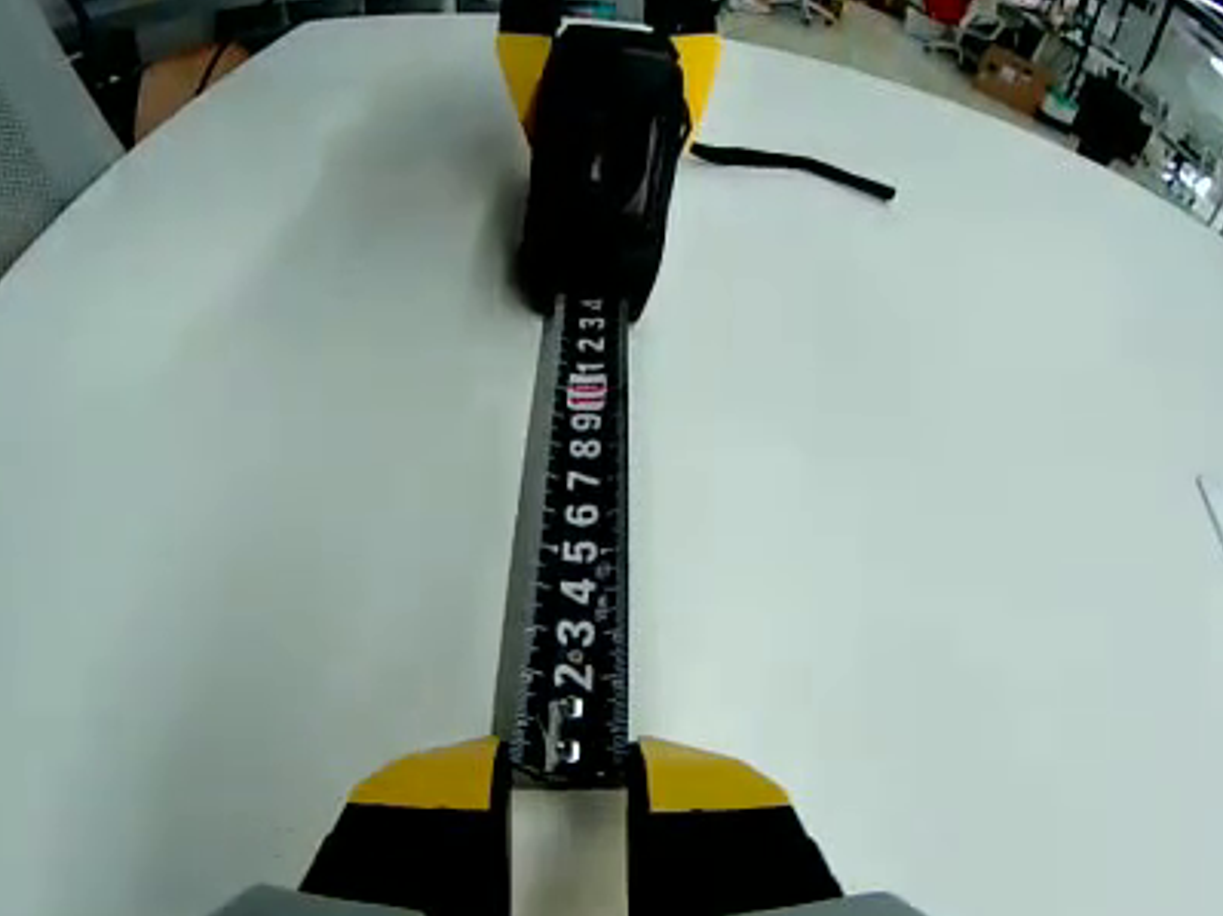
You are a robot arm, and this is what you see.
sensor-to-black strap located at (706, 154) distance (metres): 0.296
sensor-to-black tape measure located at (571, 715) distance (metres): 0.123
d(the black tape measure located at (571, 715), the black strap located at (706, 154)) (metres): 0.271
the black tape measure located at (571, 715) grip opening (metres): 0.023
